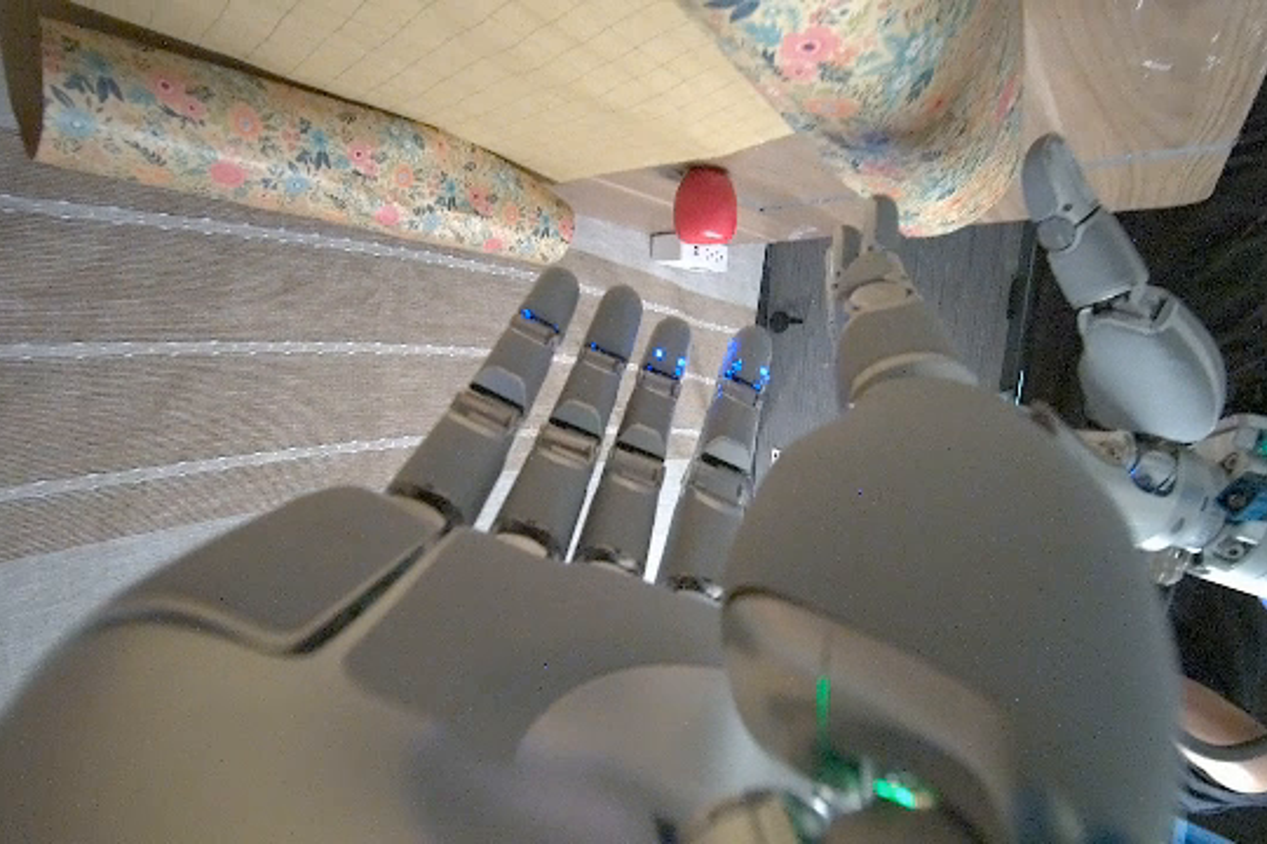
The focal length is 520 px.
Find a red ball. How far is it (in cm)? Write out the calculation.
Position in the image: (705, 214)
Edge pixels: (674, 205), (735, 205)
Size in the image = 735 − 674 = 61 px
Real size ≈ 6.8 cm
Distance from the camera = focal length × real size / size in the image = 520 × 6.8 / 61 = 58.0 cm
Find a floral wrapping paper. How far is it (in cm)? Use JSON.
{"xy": [158, 118], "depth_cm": 38.2}
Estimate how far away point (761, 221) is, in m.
0.79
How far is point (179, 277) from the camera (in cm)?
49.7
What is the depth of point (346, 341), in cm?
60.5
